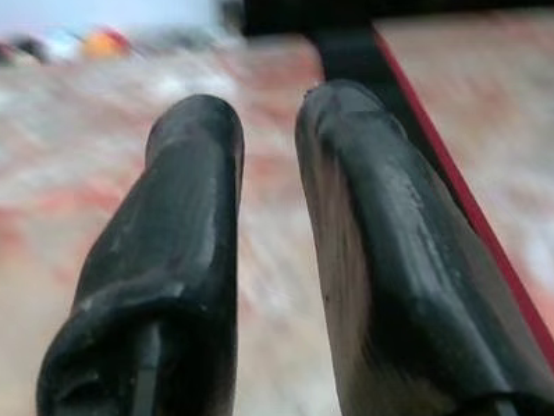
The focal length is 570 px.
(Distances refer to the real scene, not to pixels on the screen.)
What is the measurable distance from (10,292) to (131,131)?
26.9 centimetres

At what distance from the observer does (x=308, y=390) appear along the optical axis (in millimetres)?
250

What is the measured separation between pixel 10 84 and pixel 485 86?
0.64 m

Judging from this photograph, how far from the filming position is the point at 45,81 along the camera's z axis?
2.604ft

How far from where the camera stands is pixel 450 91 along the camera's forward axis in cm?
57.8

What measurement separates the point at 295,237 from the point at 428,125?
0.651ft

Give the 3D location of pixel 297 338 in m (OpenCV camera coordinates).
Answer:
(0.009, 0.063, 0.281)

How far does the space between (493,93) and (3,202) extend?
456mm

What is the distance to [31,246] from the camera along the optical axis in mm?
368

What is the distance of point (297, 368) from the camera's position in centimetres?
26.2

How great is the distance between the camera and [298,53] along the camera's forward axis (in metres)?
0.82

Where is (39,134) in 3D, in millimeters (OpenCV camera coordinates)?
(-247, -77, 572)

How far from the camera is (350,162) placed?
0.245 feet

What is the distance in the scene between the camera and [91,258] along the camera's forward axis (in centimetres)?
7.6

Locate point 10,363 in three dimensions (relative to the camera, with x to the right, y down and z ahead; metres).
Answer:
(-0.129, 0.076, 0.273)

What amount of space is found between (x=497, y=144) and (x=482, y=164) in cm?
4.4

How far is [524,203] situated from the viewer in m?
0.36
